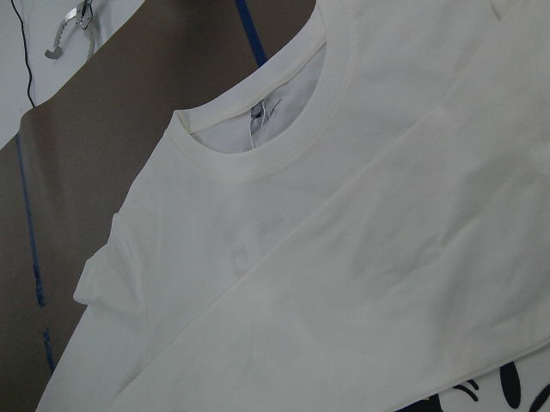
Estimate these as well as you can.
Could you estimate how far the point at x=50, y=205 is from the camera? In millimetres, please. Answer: approximately 507 mm
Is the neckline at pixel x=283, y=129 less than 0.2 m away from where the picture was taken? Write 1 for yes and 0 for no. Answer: 0
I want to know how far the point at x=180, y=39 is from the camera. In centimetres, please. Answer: approximately 40.6 cm
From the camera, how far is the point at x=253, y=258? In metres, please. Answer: approximately 0.333 m
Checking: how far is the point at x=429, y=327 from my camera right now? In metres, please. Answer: approximately 0.253 m
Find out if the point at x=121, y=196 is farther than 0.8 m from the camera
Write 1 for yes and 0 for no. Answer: 0
